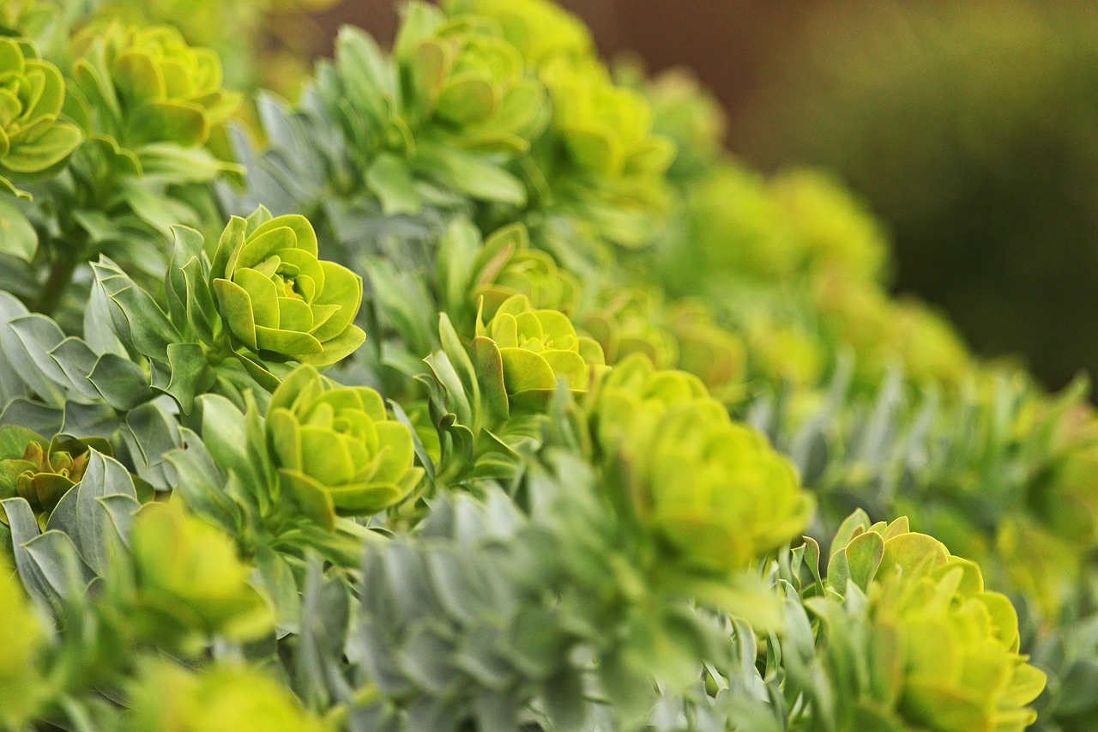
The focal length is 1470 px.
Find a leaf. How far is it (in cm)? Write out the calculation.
Position in the image: (470, 175)
Edge pixels: (416, 154), (525, 196)
Apparent span = sqrt((525 - 416)**2 + (196 - 154)**2) = 117 px
Physical span ~ 3.7 cm
Depth = focal length * physical span / apparent span = 1470 * 3.7 / 117 = 46.5 cm
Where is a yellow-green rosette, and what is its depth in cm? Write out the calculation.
Position in the image: (695, 468)
Edge pixels: (603, 380), (776, 547)
Apparent span = sqrt((776 - 603)**2 + (547 - 380)**2) = 240 px
Physical span ~ 5.1 cm
Depth = focal length * physical span / apparent span = 1470 * 5.1 / 240 = 31.2 cm
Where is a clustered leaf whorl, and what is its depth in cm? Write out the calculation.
Position in the image: (285, 292)
Edge pixels: (226, 229), (347, 354)
Apparent span = sqrt((347 - 226)**2 + (354 - 229)**2) = 174 px
Physical span ~ 4.4 cm
Depth = focal length * physical span / apparent span = 1470 * 4.4 / 174 = 37.2 cm
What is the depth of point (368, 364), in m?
0.44
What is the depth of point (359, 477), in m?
0.34
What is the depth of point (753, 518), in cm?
31.1
